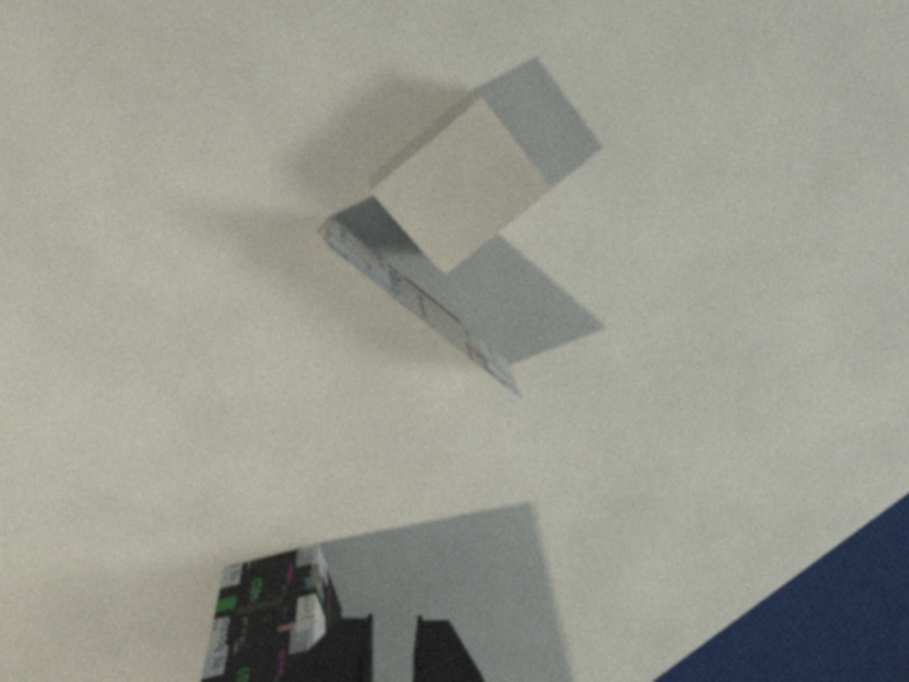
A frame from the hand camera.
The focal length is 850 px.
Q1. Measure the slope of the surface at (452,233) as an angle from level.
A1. Roughly 0 degrees.

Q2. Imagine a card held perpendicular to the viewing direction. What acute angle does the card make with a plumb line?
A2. Roughly 65 degrees.

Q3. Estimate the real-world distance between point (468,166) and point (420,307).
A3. Roughly 3 in.

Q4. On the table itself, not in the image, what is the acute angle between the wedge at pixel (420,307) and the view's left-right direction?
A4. Roughly 43 degrees.

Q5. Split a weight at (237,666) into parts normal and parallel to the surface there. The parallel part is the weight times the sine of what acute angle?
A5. Roughly 90 degrees.

